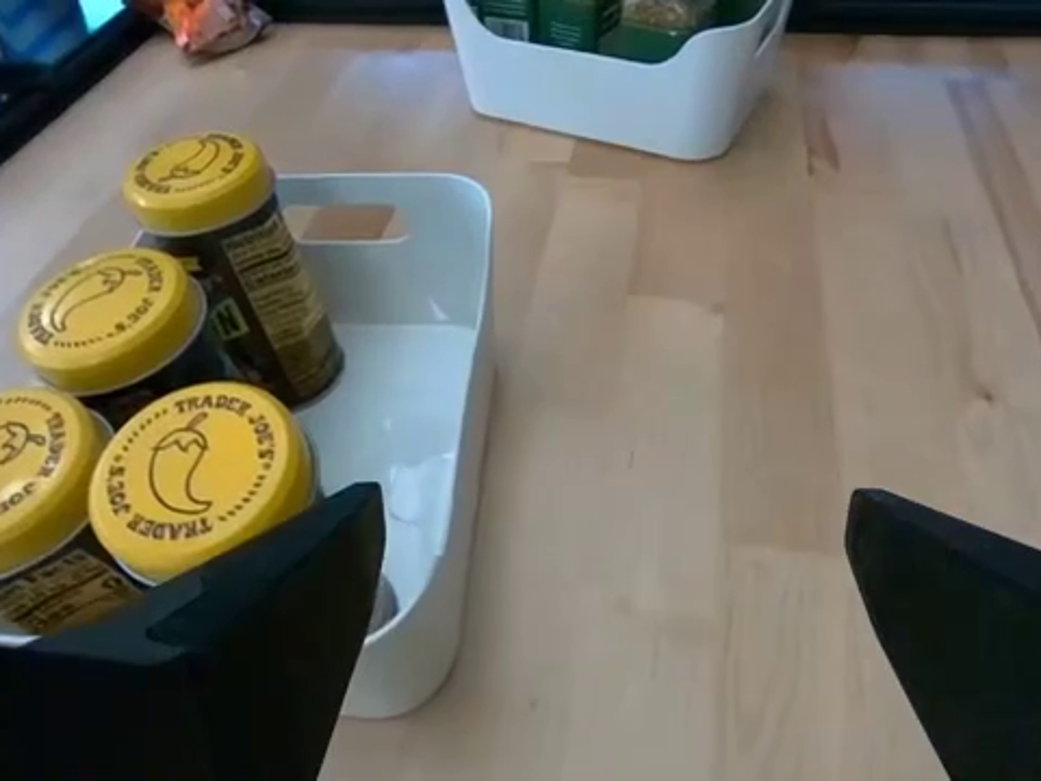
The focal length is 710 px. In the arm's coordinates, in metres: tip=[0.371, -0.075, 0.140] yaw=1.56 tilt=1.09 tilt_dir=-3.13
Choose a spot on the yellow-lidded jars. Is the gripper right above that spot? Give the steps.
Yellow-lidded jars: pixel (98, 443)
Where the gripper would land: (590, 777)
Gap right in the image ≈ -0.120 m
Gap up in the image ≈ 0.048 m
Image right, in the arm's axes = (cos(yaw), sin(yaw)) = (cos(1.56), sin(1.56)) = (0.011, 1.000)
Image up, in the arm's axes = (-sin(yaw), cos(yaw)) = (-1.000, 0.011)
Move = gap right × image right + gap up × image up = -0.120 × (0.011, 1.000) + 0.048 × (-1.000, 0.011) = (-0.049, -0.119) m
Goal = tip + move = (0.371, -0.075) + (-0.049, -0.119) = (0.322, -0.194) m
Length of the move = √((-0.049)² + (-0.119)²) = 0.129 m
Lined up (within 0.02 m)? 0.129 ≥ 0.02, so no
